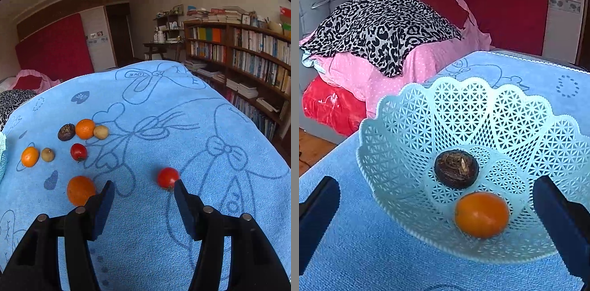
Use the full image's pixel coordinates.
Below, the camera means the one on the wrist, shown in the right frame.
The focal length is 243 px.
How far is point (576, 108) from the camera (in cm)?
35.8
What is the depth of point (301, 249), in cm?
6.6
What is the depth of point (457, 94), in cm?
27.9
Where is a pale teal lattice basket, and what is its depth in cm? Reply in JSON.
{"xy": [515, 113], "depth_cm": 27.2}
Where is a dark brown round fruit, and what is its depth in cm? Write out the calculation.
Location: (457, 169)
Endpoints: (434, 162), (477, 175)
Size in the image = √((477 - 434)² + (175 - 162)²) = 45 px
Actual size ≈ 4.0 cm
Distance from the camera = focal length × actual size / size in the image = 243 × 4.0 / 45 = 21.6 cm
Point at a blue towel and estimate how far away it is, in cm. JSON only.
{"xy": [378, 279], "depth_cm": 13.2}
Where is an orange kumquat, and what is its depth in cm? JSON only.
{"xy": [482, 214], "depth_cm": 15.7}
